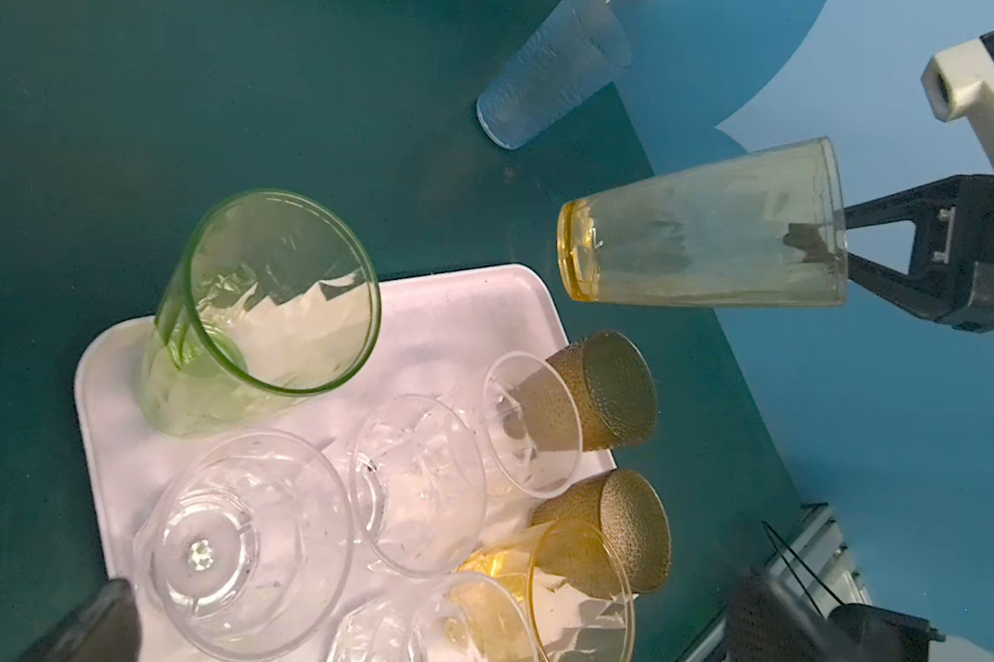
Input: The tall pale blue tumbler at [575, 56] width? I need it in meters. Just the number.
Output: 0.072
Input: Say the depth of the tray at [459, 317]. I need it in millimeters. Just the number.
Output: 466
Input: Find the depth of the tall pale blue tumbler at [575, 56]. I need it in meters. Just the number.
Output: 0.505
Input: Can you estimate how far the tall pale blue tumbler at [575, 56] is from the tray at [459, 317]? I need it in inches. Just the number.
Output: 9.2
